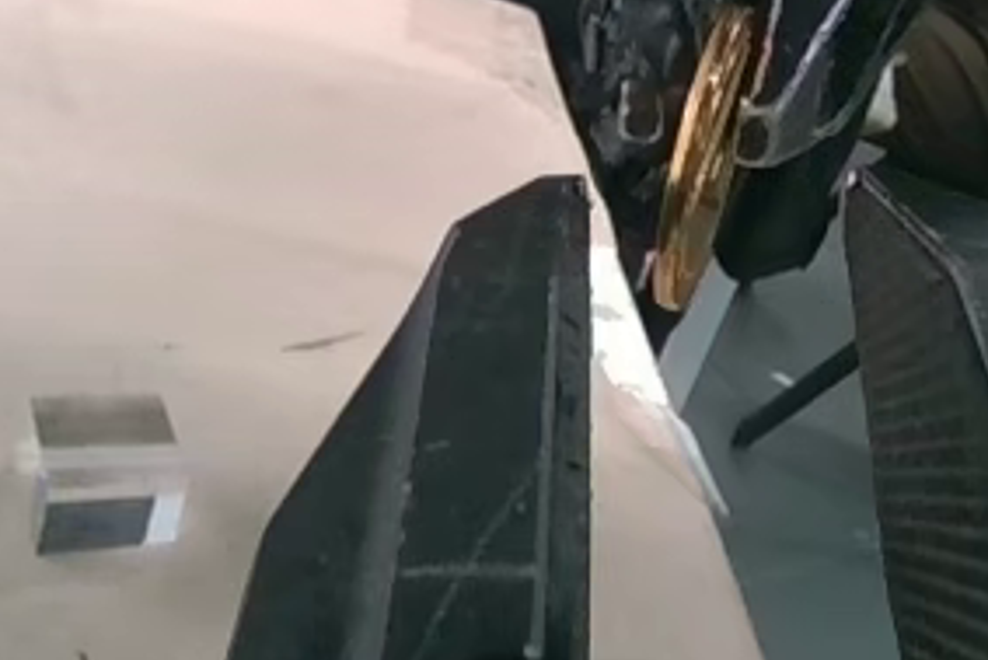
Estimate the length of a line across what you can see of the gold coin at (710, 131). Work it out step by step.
Actual span ≈ 2.3 cm
Edge pixels: (670, 307), (740, 8)
Apparent span = √((740 − 670)² + (307 − 8)²) = 307 px
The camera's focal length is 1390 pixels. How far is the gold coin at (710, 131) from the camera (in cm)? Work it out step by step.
Depth = focal length × actual span / apparent span = 1390 × 2.3 / 307 = 10.4 cm
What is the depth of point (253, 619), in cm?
6.3
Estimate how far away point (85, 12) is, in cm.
50.7
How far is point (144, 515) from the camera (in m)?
0.285
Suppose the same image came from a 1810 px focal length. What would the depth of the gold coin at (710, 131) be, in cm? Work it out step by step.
Depth = focal length × actual span / apparent span = 1810 × 2.3 / 307 = 13.6 cm
